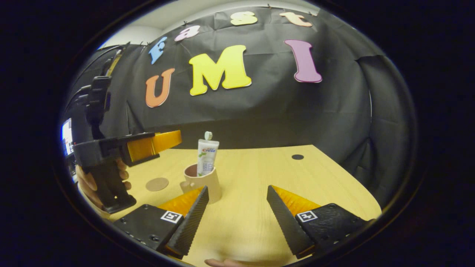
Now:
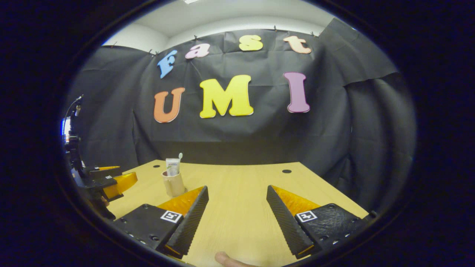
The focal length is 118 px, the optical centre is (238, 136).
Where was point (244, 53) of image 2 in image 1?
[237, 28]
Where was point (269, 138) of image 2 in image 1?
[274, 115]
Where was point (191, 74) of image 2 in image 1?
[181, 54]
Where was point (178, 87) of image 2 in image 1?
[168, 68]
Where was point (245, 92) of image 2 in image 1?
[240, 62]
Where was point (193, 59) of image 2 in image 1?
[182, 41]
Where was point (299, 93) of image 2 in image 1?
[306, 60]
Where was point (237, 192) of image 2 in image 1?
[232, 185]
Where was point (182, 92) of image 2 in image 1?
[171, 72]
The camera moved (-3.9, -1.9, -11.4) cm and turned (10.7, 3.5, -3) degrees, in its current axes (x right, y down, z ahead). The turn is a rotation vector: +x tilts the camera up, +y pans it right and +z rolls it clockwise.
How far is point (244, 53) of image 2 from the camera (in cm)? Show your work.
Match in image 1: (237, 28)
Lens distortion: too large to triangulate
Depth ≈ 66.3 cm
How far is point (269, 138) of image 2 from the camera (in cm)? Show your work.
Match in image 1: (274, 115)
Lens distortion: small
Without the rotation = (274, 115) rotated by (-10.7, -3.5, 3) degrees = (266, 139)
Parallax in x = 266 − 269 = -3 px, too small to triangulate
Depth ≈ 65.7 cm
